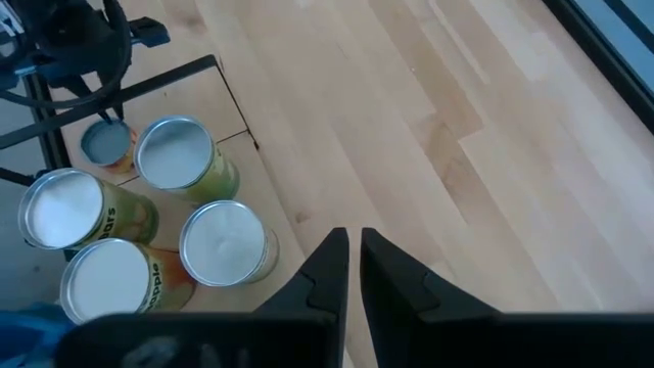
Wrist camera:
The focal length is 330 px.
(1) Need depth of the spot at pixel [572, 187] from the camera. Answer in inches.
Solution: 16.5 inches
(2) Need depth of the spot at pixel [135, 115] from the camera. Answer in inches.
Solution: 17.9 inches
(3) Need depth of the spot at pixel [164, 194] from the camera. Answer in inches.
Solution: 14.8 inches
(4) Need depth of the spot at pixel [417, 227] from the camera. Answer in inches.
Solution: 16.0 inches
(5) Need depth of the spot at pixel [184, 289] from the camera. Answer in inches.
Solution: 12.8 inches
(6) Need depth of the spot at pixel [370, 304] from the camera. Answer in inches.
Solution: 3.7 inches
